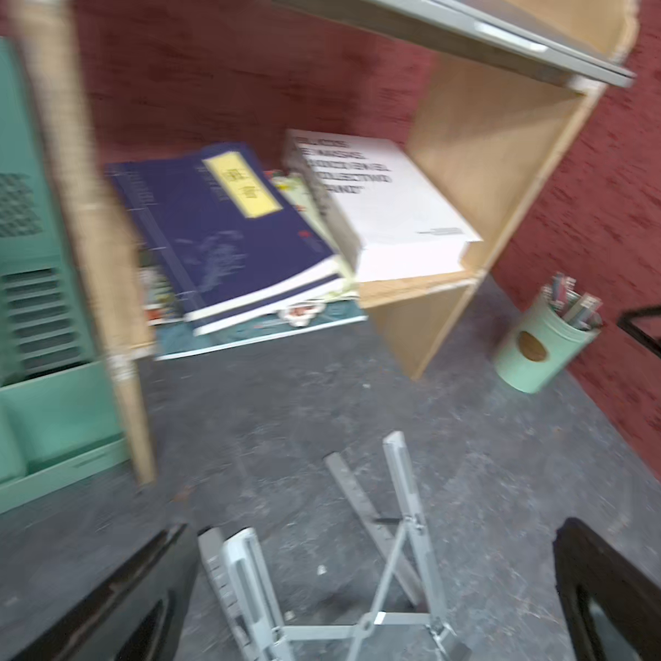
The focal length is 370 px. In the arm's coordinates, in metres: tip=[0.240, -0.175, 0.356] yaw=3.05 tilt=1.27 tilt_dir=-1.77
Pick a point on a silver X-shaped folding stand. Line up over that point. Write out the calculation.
Silver X-shaped folding stand: pixel (387, 573)
Where the gripper would land: below the picture
Offset right in the picture: about 0.098 m
Offset up in the picture: about 0.056 m
Picture right, in the arm's axes = (cos(yaw), sin(yaw)) = (cos(3.05), sin(3.05)) = (-0.996, 0.091)
Picture up, in the arm's axes = (-sin(yaw), cos(yaw)) = (-0.091, -0.996)
Move = offset right * picture right + offset up * picture up = 0.098 * (-0.996, 0.091) + 0.056 * (-0.091, -0.996) = (-0.103, -0.047) m
Target = tip + move = (0.240, -0.175) + (-0.103, -0.047) = (0.137, -0.222) m
Length of the move = sqrt((-0.103)^2 + (-0.047)^2) = 0.113 m
Lined up to begin with (within 0.02 m)? 0.113 >= 0.02, so no
